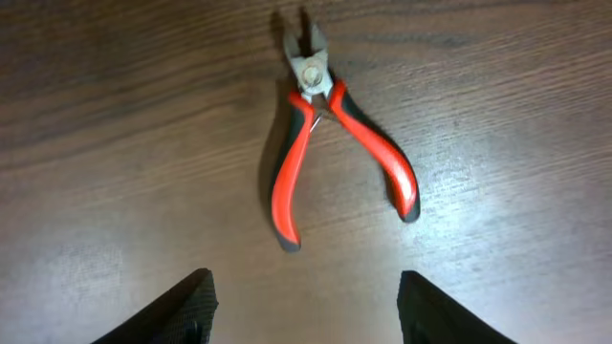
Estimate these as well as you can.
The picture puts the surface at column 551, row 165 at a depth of 6.4 inches.
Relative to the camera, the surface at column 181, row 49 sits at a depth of 5.0 inches.
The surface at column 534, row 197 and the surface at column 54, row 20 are 9.6 inches apart.
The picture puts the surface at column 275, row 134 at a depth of 5.8 inches.
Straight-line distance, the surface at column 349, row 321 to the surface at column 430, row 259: 2.7 inches.
